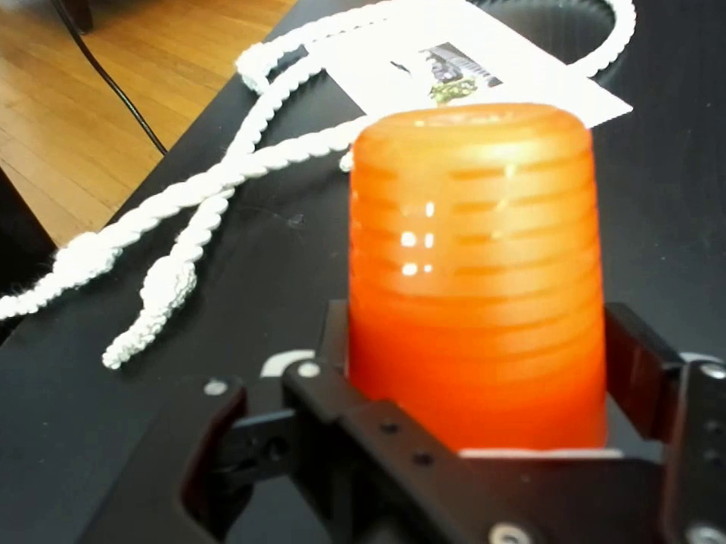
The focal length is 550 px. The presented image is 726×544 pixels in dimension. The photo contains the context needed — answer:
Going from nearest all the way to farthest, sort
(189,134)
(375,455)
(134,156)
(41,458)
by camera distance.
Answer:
(375,455) → (41,458) → (189,134) → (134,156)

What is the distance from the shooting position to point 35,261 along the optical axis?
394 mm

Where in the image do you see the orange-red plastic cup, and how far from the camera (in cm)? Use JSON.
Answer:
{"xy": [477, 280], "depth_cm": 12.7}

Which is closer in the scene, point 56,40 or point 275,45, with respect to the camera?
point 275,45

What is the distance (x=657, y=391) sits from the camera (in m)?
0.126

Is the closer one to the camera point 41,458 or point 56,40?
point 41,458

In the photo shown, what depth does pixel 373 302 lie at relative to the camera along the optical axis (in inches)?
5.51

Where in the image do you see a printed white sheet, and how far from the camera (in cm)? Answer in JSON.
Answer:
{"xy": [522, 72], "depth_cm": 34.8}

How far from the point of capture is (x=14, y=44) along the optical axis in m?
1.672

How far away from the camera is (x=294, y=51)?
385mm

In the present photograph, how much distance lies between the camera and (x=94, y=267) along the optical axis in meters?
0.249

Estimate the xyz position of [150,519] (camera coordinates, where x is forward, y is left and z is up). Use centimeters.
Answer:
(8.0, 3.1, -3.6)

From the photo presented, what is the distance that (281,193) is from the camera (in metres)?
0.288

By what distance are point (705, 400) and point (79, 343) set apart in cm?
22.5

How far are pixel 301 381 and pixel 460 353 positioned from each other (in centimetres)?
3.8

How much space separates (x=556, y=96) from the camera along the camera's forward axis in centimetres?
32.7

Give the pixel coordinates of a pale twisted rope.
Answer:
(228, 172)

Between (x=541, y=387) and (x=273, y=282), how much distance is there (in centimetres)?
14.5

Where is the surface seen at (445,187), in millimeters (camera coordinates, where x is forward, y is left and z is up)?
(125, -18, 19)

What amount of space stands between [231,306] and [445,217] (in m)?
0.141
